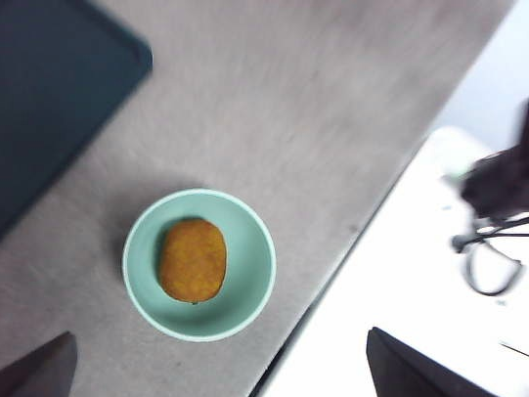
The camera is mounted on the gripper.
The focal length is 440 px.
Estimate the left/right move needed to align the gripper with the bowl at <140, 285>.
1. right by 70 mm 2. left by 70 mm

2

How far does the hand have to reach forward to get level with the bowl at <140, 285>?
1. 156 mm 2. 225 mm

2

